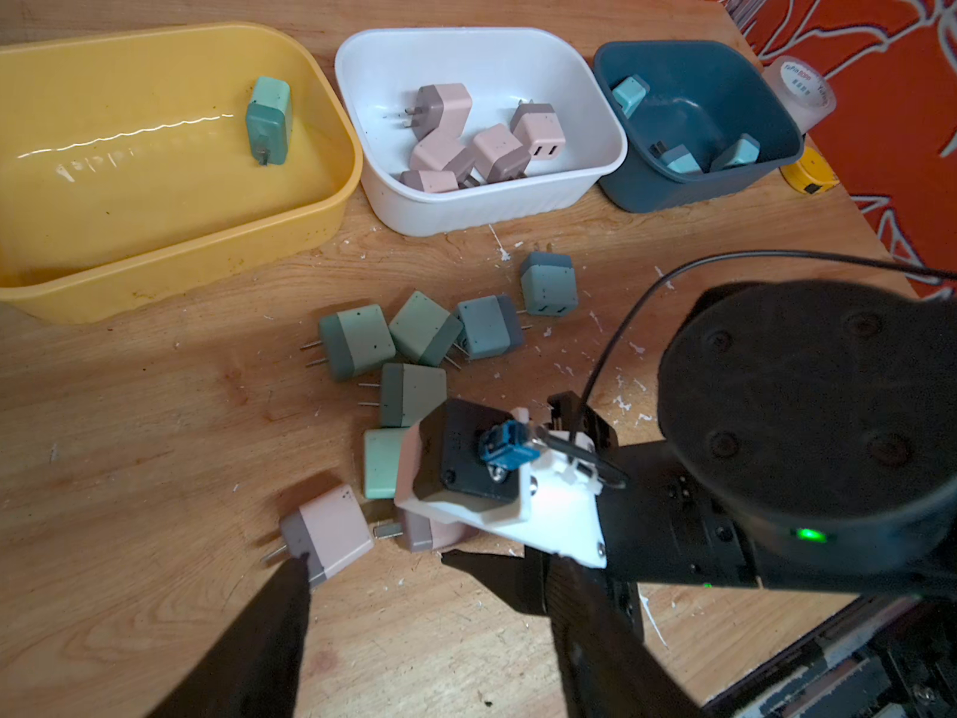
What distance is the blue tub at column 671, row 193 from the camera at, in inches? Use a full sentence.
Measured from the camera, the blue tub at column 671, row 193 is 15.0 in away.
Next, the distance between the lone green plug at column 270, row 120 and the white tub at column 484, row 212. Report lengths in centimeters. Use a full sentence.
From the lone green plug at column 270, row 120 to the white tub at column 484, row 212 it is 17.9 cm.
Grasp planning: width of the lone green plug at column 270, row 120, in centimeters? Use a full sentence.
The lone green plug at column 270, row 120 has a width of 3.3 cm.
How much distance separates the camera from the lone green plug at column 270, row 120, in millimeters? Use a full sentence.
The range from the camera to the lone green plug at column 270, row 120 is 303 mm.
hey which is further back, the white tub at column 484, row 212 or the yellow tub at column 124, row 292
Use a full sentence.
Checking the white tub at column 484, row 212 against the yellow tub at column 124, row 292, the farther from the camera turns out to be the white tub.
